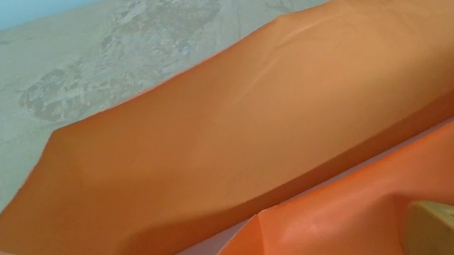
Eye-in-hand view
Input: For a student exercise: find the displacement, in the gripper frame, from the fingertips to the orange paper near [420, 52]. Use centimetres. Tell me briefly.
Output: Should be 6.2 centimeters right, 3.4 centimeters up and 3.6 centimeters forward.
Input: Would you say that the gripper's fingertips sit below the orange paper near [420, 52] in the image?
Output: Yes.
